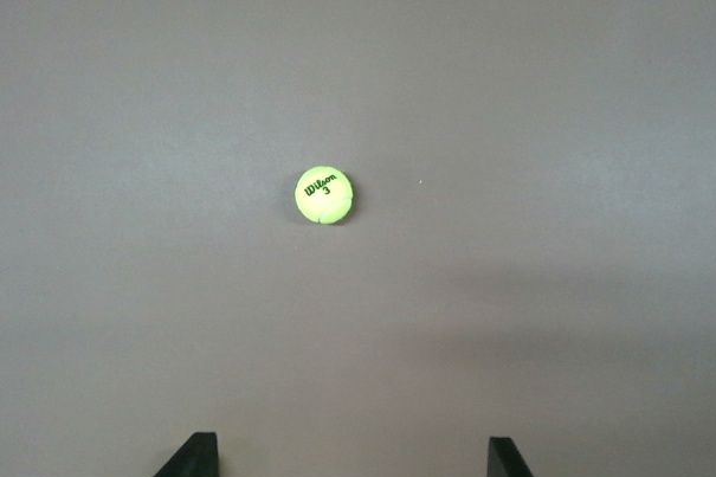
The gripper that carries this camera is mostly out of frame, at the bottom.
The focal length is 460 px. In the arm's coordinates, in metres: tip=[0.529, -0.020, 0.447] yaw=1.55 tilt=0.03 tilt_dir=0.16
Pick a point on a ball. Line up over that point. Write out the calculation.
Ball: pixel (322, 195)
Going straight down, the gripper lands at: (373, 296)
Gap right in the image ≈ -0.055 m
Gap up in the image ≈ 0.128 m
Image right, in the arm's axes = (cos(yaw), sin(yaw)) = (cos(1.55), sin(1.55)) = (0.021, 1.000)
Image up, in the arm's axes = (-sin(yaw), cos(yaw)) = (-1.000, 0.021)
Move = gap right × image right + gap up × image up = -0.055 × (0.021, 1.000) + 0.128 × (-1.000, 0.021) = (-0.129, -0.052) m
Target = tip + move = (0.529, -0.020) + (-0.129, -0.052) = (0.400, -0.072) m
Length of the move = √((-0.129)² + (-0.052)²) = 0.139 m
Lined up to begin with (within 0.02 m)? 0.139 ≥ 0.02, so no
